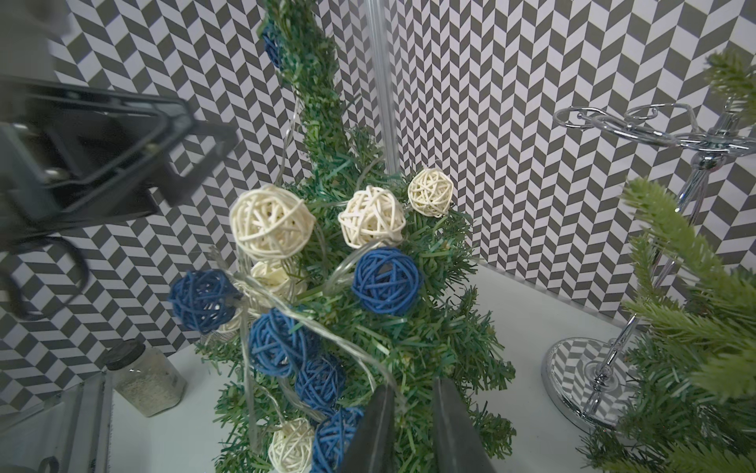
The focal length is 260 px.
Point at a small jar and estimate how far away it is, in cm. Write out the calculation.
Location: (145, 377)
Edge pixels: (117, 345), (169, 408)
Span in pixels = √((169 − 117)² + (408 − 345)²) = 82 px
Physical span ≈ 12.1 cm
Distance from the camera = focal length × physical span ÷ span in pixels = 260 × 12.1 ÷ 82 = 38.4 cm
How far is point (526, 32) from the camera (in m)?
0.428
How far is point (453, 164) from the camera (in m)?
0.648
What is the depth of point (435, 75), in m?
0.594
